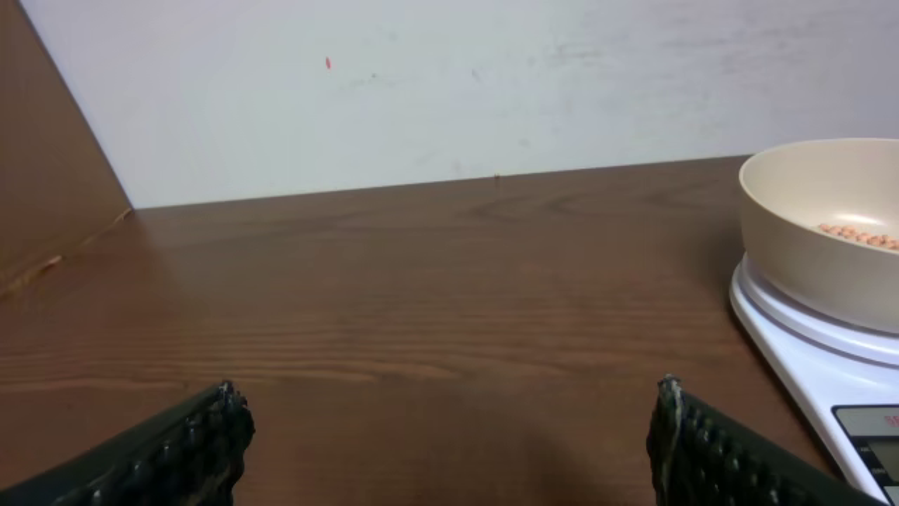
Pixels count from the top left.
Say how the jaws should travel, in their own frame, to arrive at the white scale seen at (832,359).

Right by 22.0 centimeters, then down by 9.8 centimeters, then forward by 13.8 centimeters.

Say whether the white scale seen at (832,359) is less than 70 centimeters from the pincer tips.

Yes.

